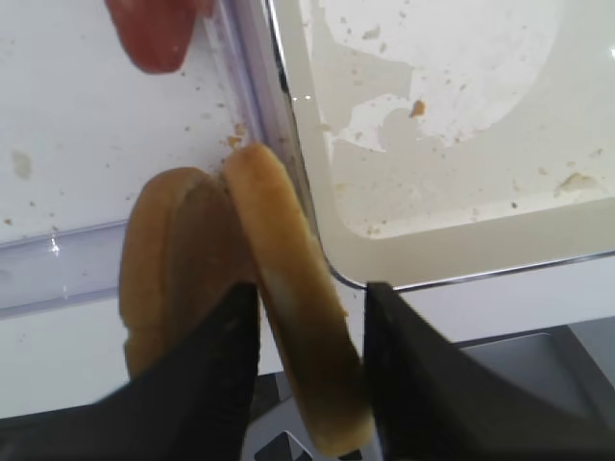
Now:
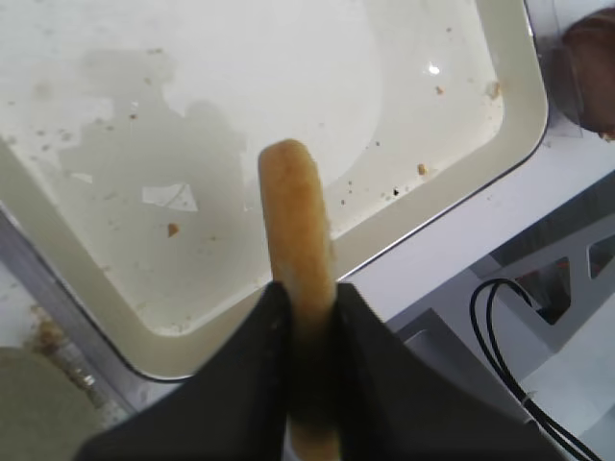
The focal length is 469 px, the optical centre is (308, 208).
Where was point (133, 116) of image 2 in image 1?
out of view
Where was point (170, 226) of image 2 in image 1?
[421, 103]
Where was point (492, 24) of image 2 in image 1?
out of view
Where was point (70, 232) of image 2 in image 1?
[312, 64]
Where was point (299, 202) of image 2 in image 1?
moved
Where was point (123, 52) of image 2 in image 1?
out of view
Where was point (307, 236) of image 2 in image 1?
moved
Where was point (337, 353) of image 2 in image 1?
on the gripper
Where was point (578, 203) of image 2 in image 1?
out of view
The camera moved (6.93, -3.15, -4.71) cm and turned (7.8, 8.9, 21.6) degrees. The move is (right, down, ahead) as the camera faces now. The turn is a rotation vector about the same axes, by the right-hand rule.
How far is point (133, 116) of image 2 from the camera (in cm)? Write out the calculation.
In image 1: out of view, so can't triangulate
Depth ≈ 21.2 cm
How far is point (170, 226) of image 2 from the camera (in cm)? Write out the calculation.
In image 1: (421, 103)
Lens distortion: small
Corrected for the turn = (421, 103) rotated by (-7.8, -8.9, -21.6) degrees = (313, 149)
Disparity in x = 313 - 170 = 143 px
Pixels from centre = 313 - 308 = 5 px
Depth = (focal length * move right - pixels from centre * move ahead) / disparity = (469 * 6.93 - 5 * (-4.71)) / 143 = (3250.17 - (-23.55)) / 143 = 3273.72 / 143 = 22.9 cm
